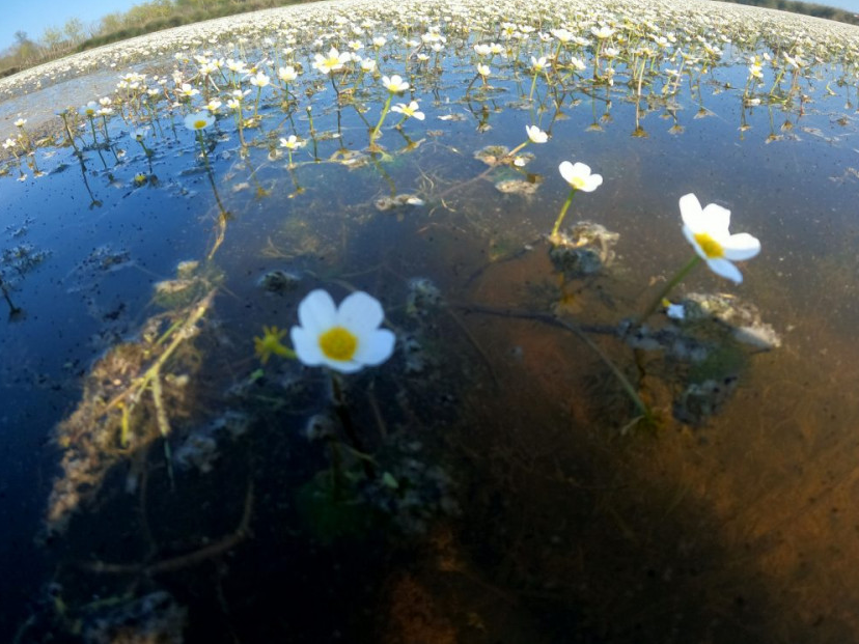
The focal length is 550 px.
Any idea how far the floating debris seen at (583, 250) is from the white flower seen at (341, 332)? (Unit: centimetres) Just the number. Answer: 10.0
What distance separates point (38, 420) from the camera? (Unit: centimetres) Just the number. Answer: 13.7
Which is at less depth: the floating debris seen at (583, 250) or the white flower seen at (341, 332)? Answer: white flower
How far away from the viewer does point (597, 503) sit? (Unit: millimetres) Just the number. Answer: 116
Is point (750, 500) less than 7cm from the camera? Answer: Nope
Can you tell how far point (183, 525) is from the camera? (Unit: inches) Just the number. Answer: 4.4
